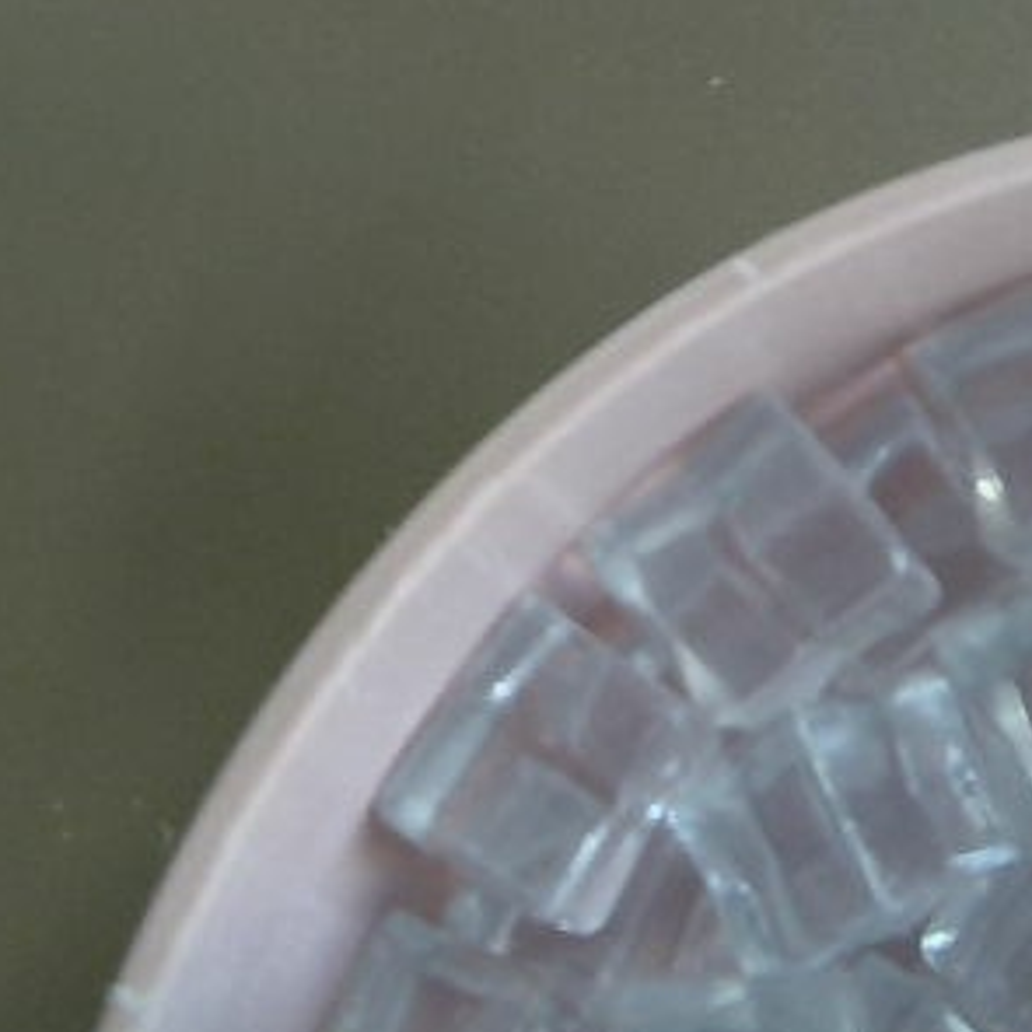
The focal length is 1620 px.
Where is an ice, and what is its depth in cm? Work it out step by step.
Pixel: (536, 764)
Opposite edges: (476, 878), (619, 654)
Size in the image = √((619 - 476)² + (878 - 654)²) = 266 px
Physical size ≈ 2.6 cm
Depth = focal length × physical size / size in the image = 1620 × 2.6 / 266 = 15.8 cm
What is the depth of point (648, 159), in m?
0.23
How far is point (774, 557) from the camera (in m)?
0.17
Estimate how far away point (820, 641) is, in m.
0.16
